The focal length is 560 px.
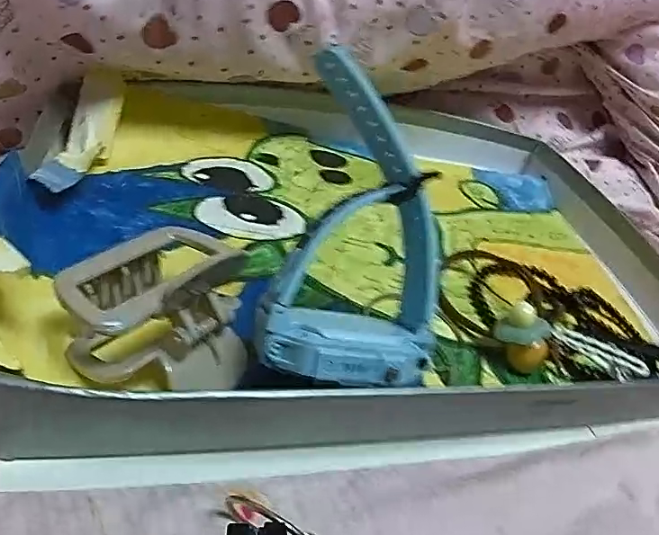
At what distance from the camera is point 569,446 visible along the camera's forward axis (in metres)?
0.198

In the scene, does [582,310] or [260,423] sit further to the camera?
[582,310]

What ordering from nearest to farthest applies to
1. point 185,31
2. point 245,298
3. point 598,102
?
point 245,298
point 185,31
point 598,102

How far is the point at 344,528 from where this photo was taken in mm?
145

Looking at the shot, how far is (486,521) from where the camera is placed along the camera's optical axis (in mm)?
158

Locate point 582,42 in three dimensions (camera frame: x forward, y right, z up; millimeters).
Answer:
(418, 221, 205)

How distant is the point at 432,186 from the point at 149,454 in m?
0.263

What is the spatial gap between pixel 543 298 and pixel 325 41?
0.584 feet

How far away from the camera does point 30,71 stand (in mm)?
254

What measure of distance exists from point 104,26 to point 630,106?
0.407m

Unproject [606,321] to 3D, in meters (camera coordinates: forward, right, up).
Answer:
(0.279, 0.154, -0.022)

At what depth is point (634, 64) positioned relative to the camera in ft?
1.297

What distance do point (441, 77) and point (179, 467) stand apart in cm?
30.9

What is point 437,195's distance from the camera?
0.348 m

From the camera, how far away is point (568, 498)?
0.174m

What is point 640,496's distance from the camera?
0.183 meters

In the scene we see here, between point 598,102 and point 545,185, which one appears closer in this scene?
point 545,185

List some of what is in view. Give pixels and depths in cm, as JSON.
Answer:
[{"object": "light blue watch", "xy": [353, 342], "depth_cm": 16.2}]
